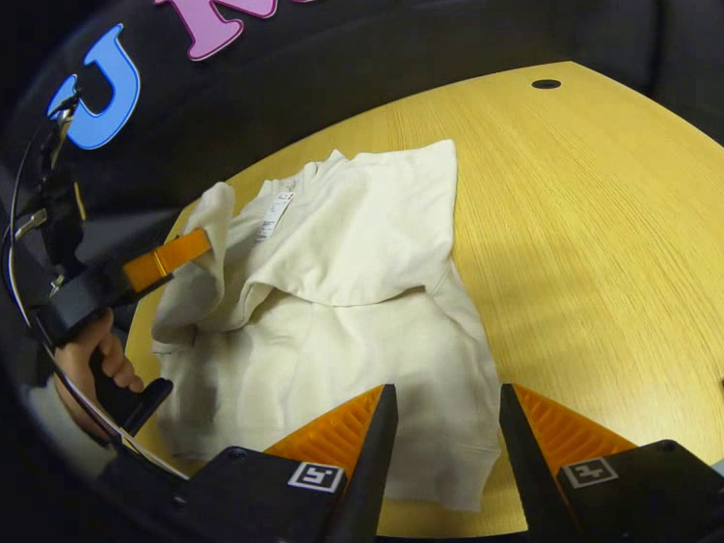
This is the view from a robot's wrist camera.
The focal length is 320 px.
Which object lies further away from the lens, the yellow wooden table at (637, 221) or the white tag at (274, 216)?
The white tag.
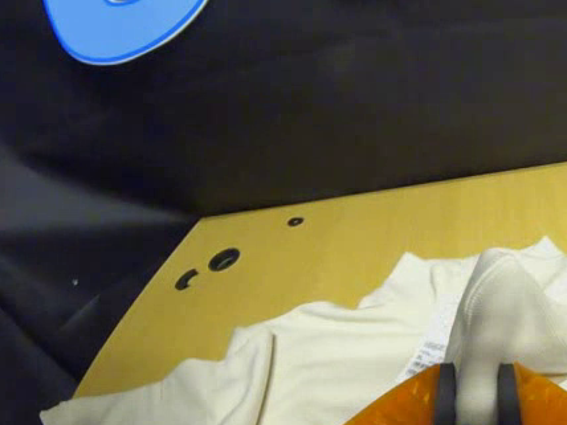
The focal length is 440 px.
Which object lies further away from the lens, the point at (172, 245) or the point at (505, 399)?
The point at (172, 245).
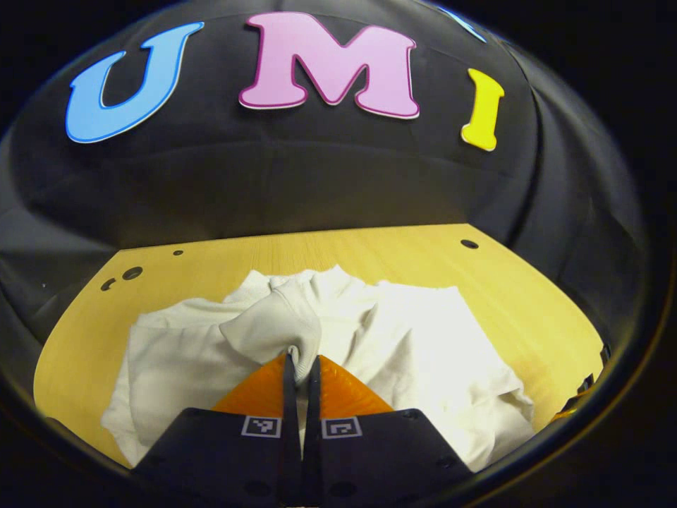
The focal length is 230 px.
Which object lies further away from the lens, the point at (202, 134) or the sleeve cuff at (305, 365)?
The point at (202, 134).
